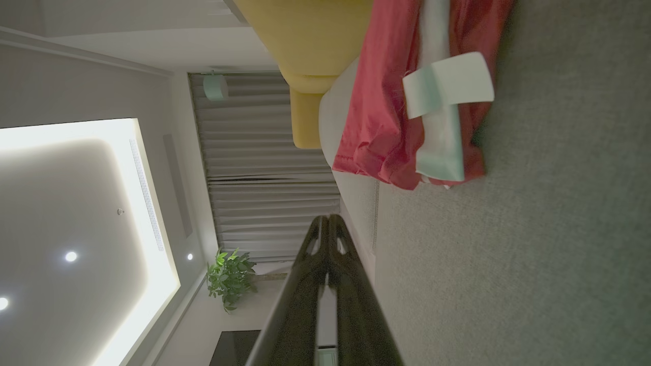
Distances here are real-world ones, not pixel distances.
how far pixel 578,64 from pixel 160,53
Round it. Reply in plain English.
It's about 114 inches.
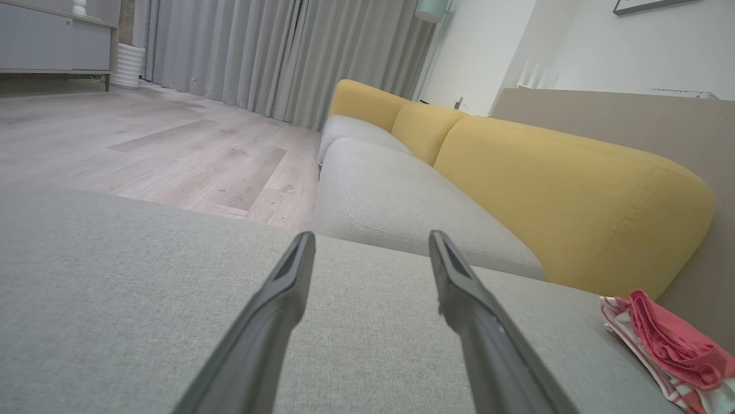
how far pixel 85,282 from pixel 197,148
Round it. Reply in plain English.
It's about 67 inches.
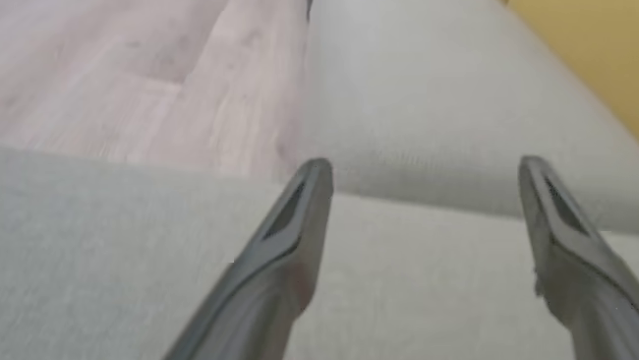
how far pixel 368,278 from pixel 276,235
Round it. Reply in plain English.
It's about 10 inches.
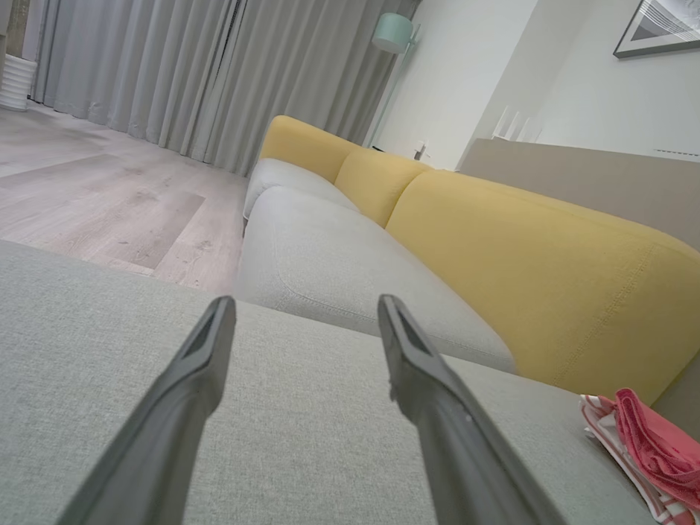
how far pixel 375,108 from pixel 298,140
Round it. Reply in plain English.
It's about 50 inches.
